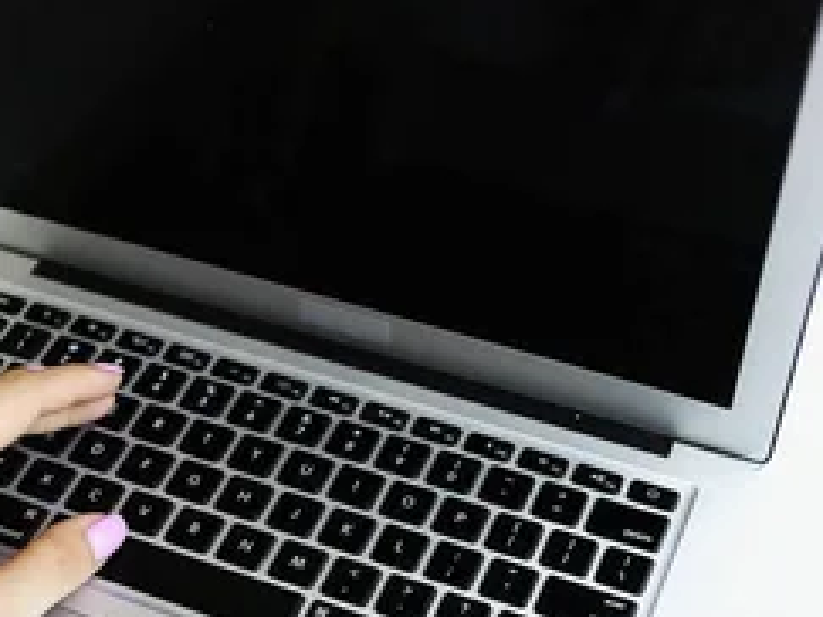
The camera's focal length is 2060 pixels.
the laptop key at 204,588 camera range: 0.668 m
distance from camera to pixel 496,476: 0.691 m
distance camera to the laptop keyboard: 0.681 m
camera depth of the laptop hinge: 0.734 m
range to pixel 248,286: 0.733 m
